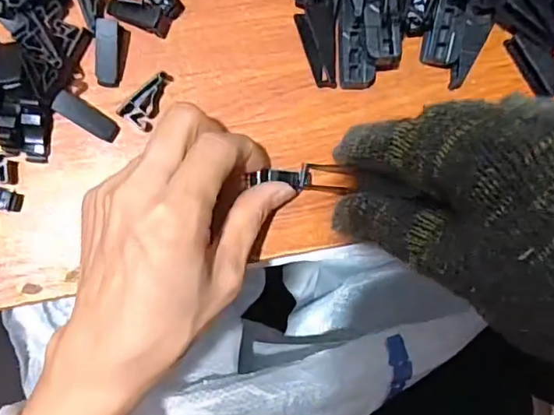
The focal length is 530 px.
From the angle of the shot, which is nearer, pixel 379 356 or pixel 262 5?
pixel 262 5

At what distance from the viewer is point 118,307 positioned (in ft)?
0.67

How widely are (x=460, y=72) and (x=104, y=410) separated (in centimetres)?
22.9

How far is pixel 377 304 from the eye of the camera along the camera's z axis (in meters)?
0.41

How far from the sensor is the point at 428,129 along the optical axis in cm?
19.9

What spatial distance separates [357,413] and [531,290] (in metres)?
0.17

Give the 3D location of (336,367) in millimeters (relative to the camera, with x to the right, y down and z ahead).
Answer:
(35, 94, 312)

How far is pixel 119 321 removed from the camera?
206mm

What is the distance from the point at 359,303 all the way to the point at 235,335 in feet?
0.36

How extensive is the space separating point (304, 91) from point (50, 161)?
0.429 ft

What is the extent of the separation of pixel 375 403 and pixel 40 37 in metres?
0.27

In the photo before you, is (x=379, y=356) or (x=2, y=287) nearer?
(x=2, y=287)

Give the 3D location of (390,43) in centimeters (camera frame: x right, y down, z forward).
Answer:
(5.4, -7.8, 25.6)

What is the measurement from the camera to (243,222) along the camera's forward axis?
237 millimetres

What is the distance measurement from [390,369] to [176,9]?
234mm

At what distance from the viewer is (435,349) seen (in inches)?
12.94

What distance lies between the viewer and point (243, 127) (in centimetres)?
26.8

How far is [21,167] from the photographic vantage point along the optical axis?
25.4 centimetres

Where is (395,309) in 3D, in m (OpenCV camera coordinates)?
(0.090, 0.079, 0.407)

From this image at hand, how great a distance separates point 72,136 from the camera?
0.26 m
